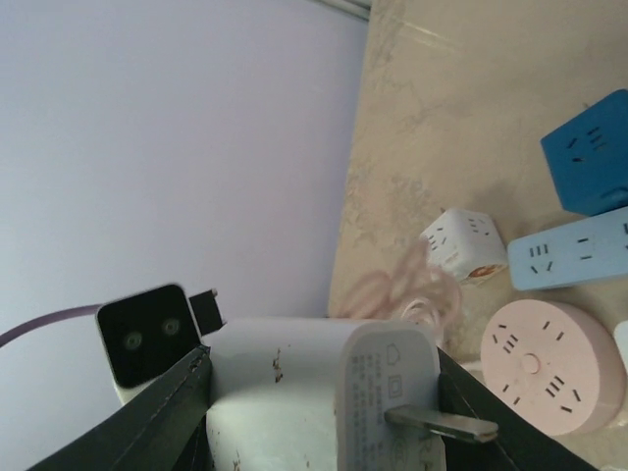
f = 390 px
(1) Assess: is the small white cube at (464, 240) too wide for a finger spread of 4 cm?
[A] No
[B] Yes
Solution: B
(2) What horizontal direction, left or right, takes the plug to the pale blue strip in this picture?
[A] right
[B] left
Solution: A
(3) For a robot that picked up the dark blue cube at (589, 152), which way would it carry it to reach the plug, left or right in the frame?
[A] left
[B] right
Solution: A
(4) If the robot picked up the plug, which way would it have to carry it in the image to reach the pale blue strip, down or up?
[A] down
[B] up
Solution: B
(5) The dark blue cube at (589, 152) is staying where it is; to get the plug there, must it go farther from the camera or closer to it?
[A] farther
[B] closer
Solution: A
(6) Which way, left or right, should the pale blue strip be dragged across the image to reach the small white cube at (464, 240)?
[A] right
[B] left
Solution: B
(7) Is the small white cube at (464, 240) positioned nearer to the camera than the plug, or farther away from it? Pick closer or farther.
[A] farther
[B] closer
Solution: A
